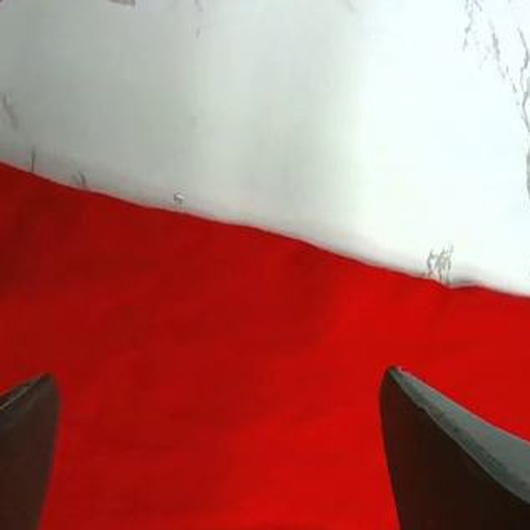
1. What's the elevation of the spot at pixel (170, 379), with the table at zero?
about 0.0 inches
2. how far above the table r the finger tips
about 2.7 inches
